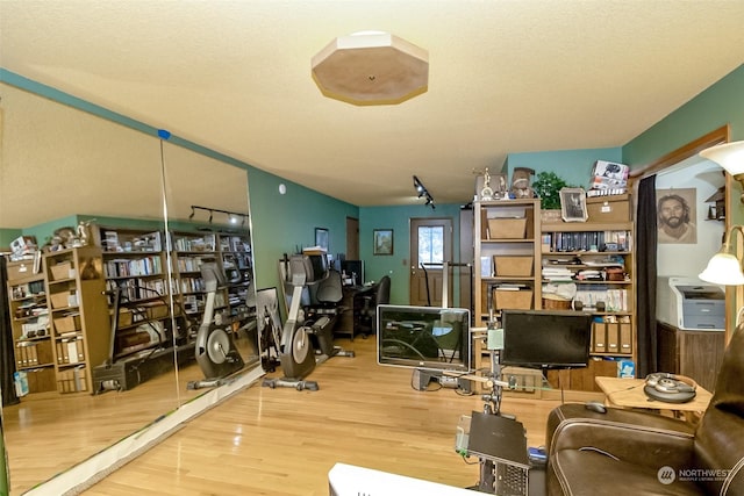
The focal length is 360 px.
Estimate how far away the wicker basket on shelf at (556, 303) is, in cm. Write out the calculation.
Endpoints: (542, 302), (571, 302)
True span ~ 26.6 cm
Span in pixels = 571 - 542 = 29 px
Distance from the camera = focal length * true span / span in pixels = 360 * 26.6 / 29 = 330.2 cm
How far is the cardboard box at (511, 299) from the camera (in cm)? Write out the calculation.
Endpoints: (494, 299), (532, 299)
True span ~ 36.1 cm
Span in pixels = 532 - 494 = 38 px
Distance from the camera = focal length * true span / span in pixels = 360 * 36.1 / 38 = 342.0 cm
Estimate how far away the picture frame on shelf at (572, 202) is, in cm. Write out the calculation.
Endpoints: (573, 187), (573, 222)
True span ~ 32.7 cm
Span in pixels = 222 - 187 = 35 px
Distance from the camera = focal length * true span / span in pixels = 360 * 32.7 / 35 = 336.3 cm
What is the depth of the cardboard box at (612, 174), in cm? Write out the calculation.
Endpoints: (591, 174), (629, 174)
True span ~ 35.2 cm
Span in pixels = 629 - 591 = 38 px
Distance from the camera = focal length * true span / span in pixels = 360 * 35.2 / 38 = 333.5 cm
